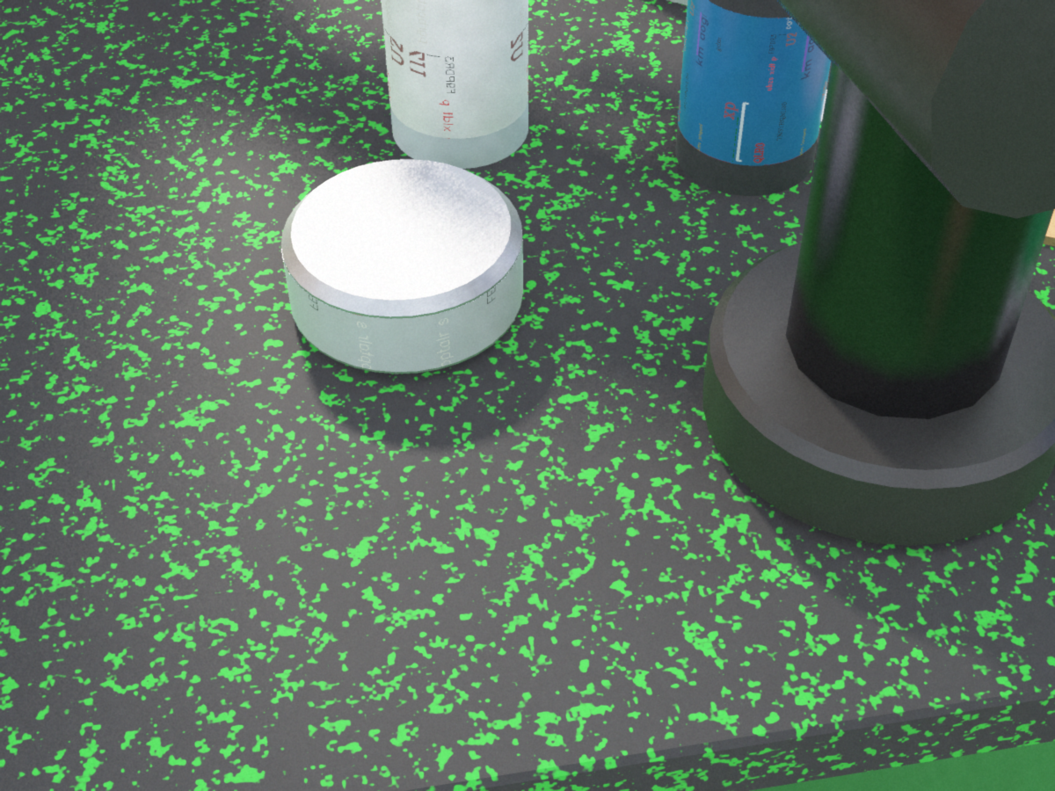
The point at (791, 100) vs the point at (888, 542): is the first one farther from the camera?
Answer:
Yes.
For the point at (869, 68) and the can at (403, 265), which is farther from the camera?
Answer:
The can at (403, 265).
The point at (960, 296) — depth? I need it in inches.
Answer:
16.3 inches.
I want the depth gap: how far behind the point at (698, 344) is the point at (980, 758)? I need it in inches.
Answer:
26.7 inches.
